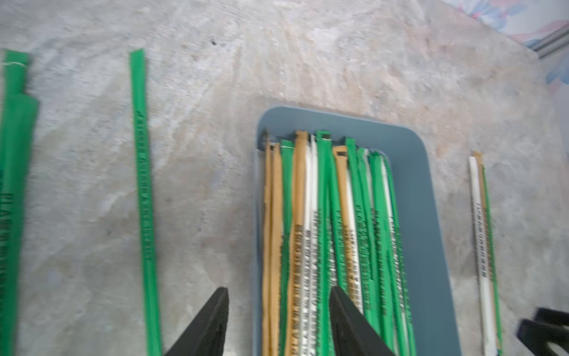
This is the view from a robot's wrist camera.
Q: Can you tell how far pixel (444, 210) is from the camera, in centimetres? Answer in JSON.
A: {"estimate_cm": 25.6}
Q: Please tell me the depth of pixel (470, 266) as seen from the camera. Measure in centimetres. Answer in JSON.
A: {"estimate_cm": 25.0}
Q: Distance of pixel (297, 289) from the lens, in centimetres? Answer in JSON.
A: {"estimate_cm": 15.9}
